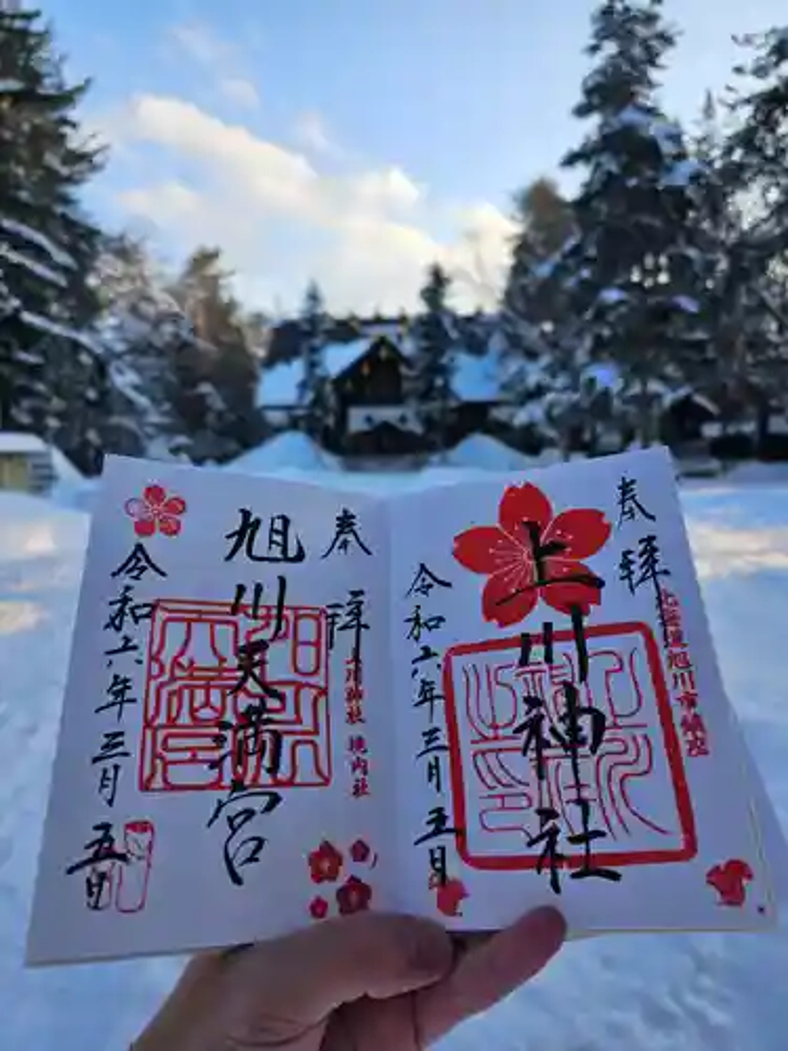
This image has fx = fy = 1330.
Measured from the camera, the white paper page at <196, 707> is 42.4 cm away.
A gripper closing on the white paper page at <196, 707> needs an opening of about 11.3 cm.
